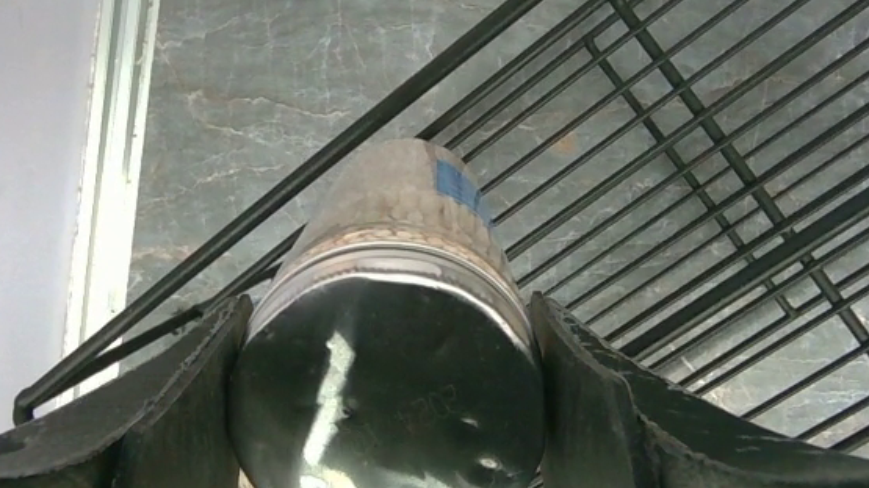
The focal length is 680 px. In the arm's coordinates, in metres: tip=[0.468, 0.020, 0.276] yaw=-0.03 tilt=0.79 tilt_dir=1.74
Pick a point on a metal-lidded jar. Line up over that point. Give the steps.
Metal-lidded jar: pixel (385, 410)
Where the gripper would land: (393, 311)
Error right in the image ~ 0.005 m
Error up in the image ~ -0.010 m
Image right, in the arm's axes = (cos(yaw), sin(yaw)) = (cos(-0.03), sin(-0.03)) = (1.000, -0.030)
Image up, in the arm's axes = (-sin(yaw), cos(yaw)) = (0.030, 1.000)
Move = error right * image right + error up * image up = 0.005 * (1.000, -0.030) + (-0.010) * (0.030, 1.000) = (0.005, -0.010) m
New position = tip + move = (0.468, 0.020) + (0.005, -0.010) = (0.473, 0.010) m
Length of the move = sqrt(0.005**2 + (-0.010)**2) = 0.011 m
Lined up to begin with (within 0.02 m)? 0.011 < 0.02, so yes
